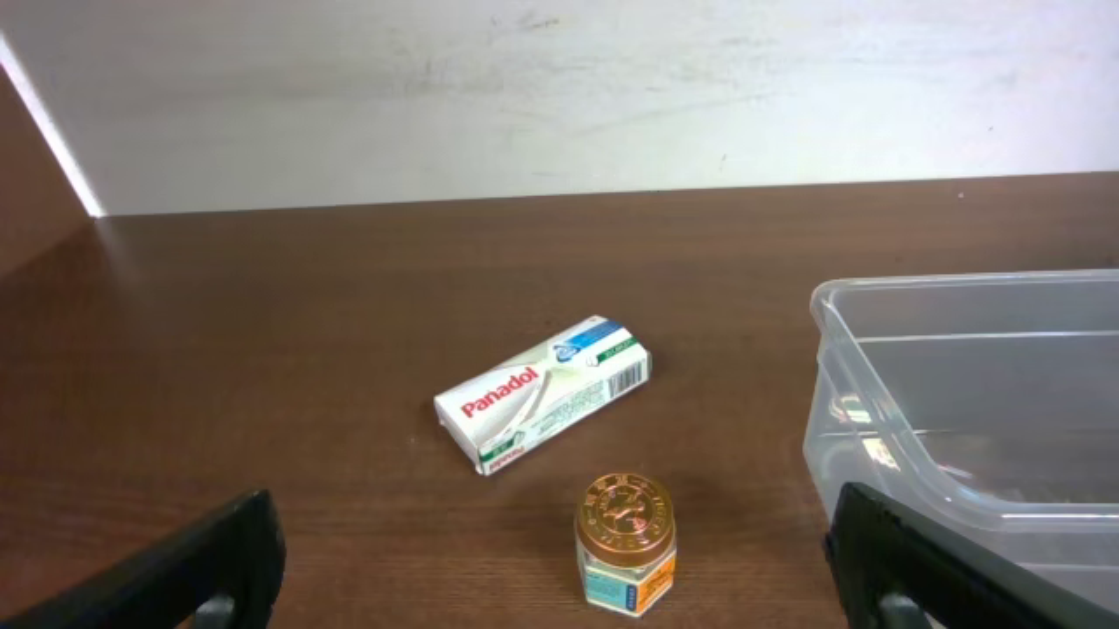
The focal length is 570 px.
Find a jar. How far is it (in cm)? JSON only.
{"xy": [623, 512], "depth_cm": 22.5}
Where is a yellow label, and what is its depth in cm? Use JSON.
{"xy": [658, 582], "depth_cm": 23.3}
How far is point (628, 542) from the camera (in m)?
0.22
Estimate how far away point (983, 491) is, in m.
0.28
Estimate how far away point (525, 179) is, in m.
0.62
